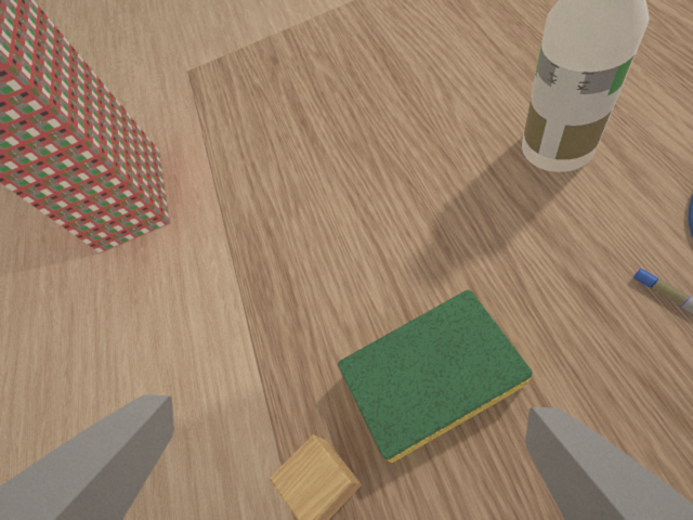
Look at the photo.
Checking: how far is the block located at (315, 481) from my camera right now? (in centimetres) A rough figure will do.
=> 25 centimetres
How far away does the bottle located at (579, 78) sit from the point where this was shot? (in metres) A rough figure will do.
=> 0.28 metres
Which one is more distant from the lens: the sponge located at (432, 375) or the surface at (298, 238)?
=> the surface at (298, 238)
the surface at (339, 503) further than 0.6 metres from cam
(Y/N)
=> N
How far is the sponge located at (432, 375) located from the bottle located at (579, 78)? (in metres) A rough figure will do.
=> 0.22 metres
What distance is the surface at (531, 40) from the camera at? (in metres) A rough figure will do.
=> 0.44 metres
